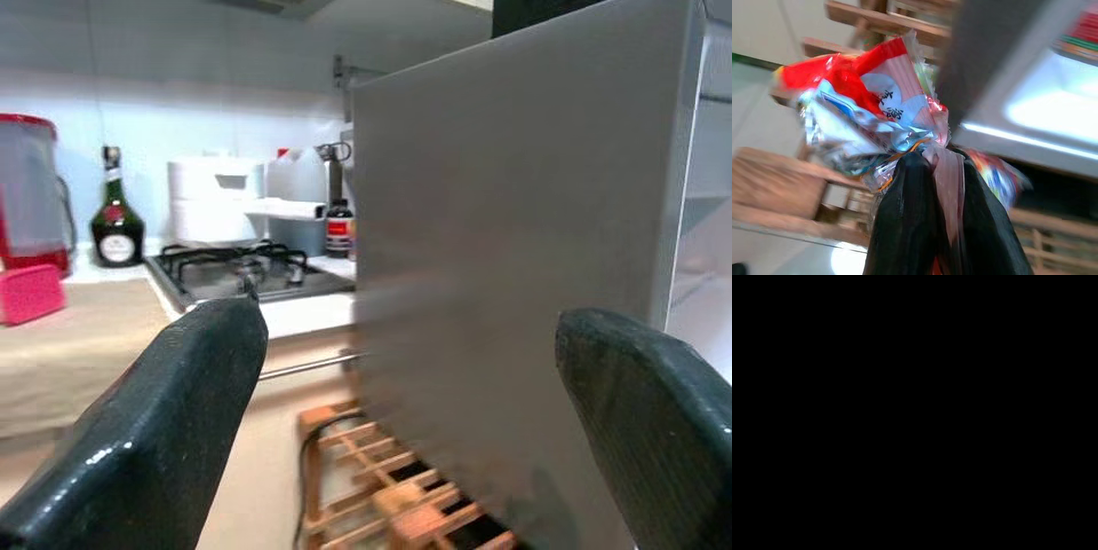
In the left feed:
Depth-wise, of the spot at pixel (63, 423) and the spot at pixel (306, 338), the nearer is the spot at pixel (63, 423).
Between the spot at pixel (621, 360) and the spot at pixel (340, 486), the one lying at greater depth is the spot at pixel (340, 486).
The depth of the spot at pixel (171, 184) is 90.6 centimetres.
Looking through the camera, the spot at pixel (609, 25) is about 32.1 centimetres away.
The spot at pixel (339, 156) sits 119.1 centimetres from the camera.
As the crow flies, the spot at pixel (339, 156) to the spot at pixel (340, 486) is 78.7 centimetres.
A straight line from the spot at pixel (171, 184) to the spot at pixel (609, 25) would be 80.5 centimetres long.
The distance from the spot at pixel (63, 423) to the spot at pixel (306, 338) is 30.8 centimetres.
